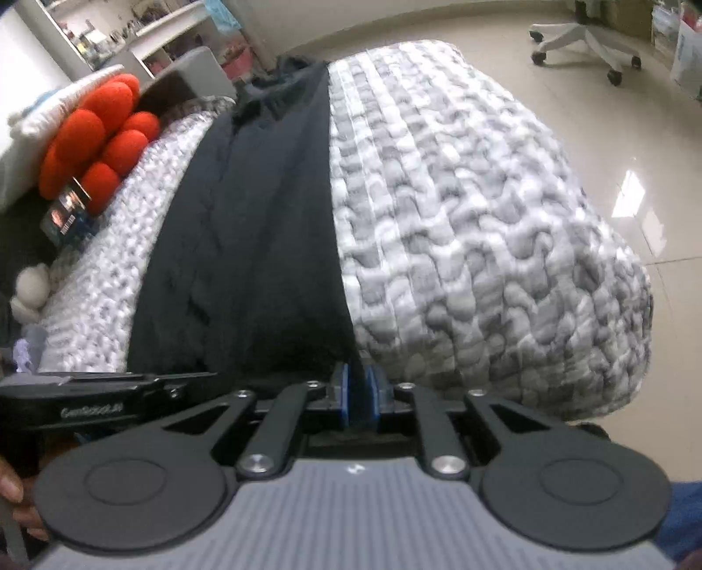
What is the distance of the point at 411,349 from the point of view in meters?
0.182

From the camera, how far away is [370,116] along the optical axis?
0.302m

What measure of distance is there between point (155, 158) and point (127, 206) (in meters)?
0.175

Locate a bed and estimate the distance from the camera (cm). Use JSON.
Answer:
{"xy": [482, 228], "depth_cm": 19.0}

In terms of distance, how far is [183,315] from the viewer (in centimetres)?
25.7

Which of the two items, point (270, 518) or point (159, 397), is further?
point (159, 397)

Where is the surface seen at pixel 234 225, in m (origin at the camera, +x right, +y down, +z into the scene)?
(-0.110, -0.061, 0.287)

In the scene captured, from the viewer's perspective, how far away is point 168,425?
67 millimetres

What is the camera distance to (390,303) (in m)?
0.192

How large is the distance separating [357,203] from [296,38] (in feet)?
7.246

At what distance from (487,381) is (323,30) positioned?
230.7 centimetres

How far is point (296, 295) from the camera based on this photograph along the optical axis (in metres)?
0.218

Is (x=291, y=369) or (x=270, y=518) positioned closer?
(x=270, y=518)

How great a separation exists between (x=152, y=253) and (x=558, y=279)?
1.289ft

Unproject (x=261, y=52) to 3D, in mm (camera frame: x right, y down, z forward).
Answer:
(-597, -1568, 1659)

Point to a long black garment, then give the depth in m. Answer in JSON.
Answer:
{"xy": [254, 245], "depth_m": 0.261}

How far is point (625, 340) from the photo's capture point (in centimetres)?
15.3

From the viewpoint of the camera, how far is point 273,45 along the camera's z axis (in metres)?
1.722

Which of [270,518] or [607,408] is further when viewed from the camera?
[607,408]
